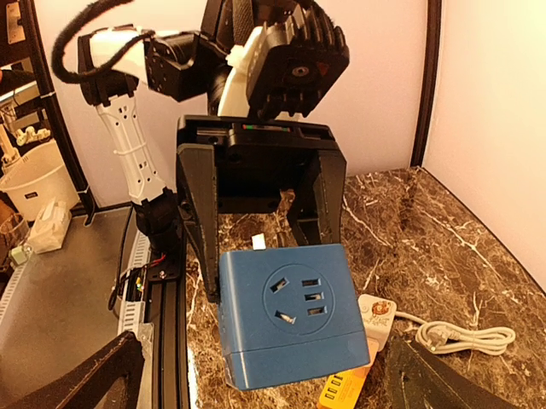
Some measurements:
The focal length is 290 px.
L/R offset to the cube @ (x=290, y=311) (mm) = 10 to the right
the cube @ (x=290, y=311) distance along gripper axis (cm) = 2.3
